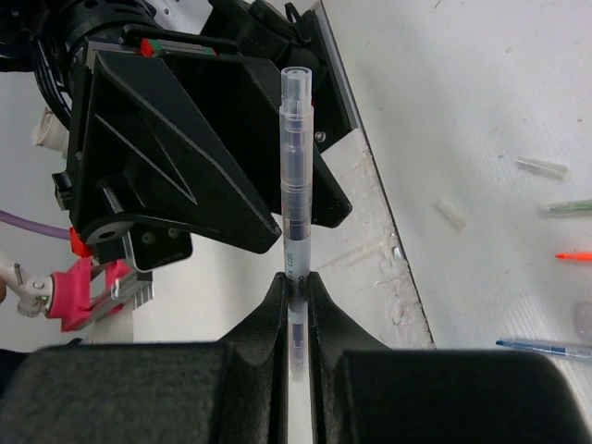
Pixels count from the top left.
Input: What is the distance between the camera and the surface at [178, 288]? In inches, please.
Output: about 24.4 in
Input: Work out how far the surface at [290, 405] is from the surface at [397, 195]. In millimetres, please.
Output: about 257 mm
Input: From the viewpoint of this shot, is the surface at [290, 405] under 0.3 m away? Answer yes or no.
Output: no
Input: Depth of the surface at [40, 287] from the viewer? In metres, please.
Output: about 0.827 m
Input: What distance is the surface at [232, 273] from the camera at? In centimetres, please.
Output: about 52.0 cm
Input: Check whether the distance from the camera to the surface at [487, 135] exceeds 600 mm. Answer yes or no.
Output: no
